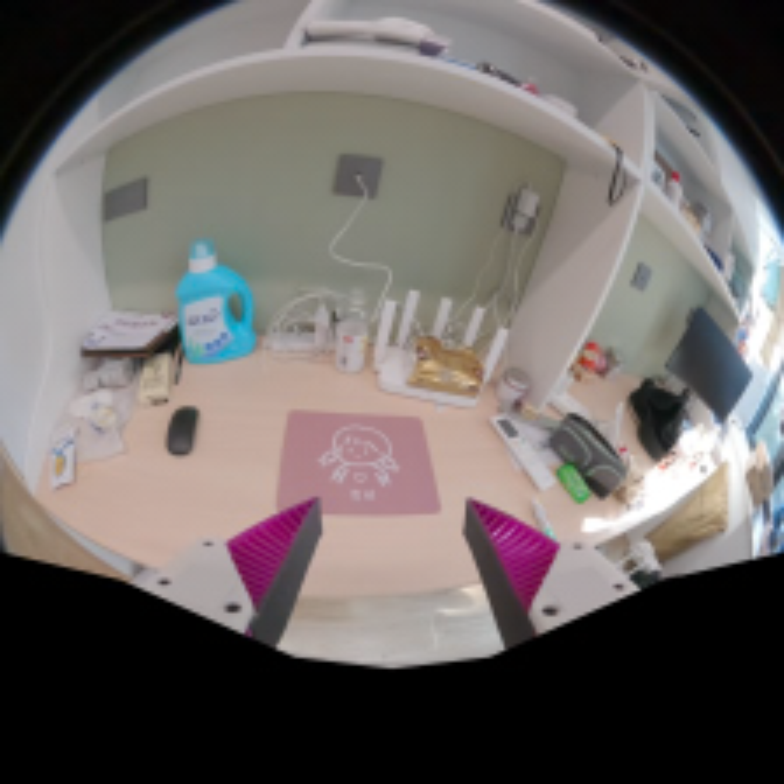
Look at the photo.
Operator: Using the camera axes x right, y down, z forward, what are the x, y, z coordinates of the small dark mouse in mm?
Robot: (-367, 73, 444)
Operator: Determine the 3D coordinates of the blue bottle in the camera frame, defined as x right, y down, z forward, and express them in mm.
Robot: (-358, -167, 542)
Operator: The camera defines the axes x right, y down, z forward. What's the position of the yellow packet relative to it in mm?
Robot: (118, -59, 622)
